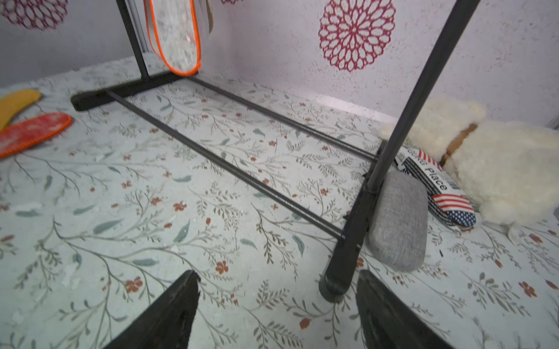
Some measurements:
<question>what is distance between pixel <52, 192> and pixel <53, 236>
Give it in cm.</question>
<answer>7.6</answer>
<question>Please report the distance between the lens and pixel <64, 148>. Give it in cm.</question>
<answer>33.3</answer>
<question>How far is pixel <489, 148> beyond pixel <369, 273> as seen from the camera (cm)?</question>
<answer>20.0</answer>
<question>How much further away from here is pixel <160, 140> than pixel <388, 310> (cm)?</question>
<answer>29.9</answer>
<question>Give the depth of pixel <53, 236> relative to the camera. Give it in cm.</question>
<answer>23.0</answer>
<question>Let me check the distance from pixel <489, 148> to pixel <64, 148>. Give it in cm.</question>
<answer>68.4</answer>
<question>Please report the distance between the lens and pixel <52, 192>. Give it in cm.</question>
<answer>27.0</answer>
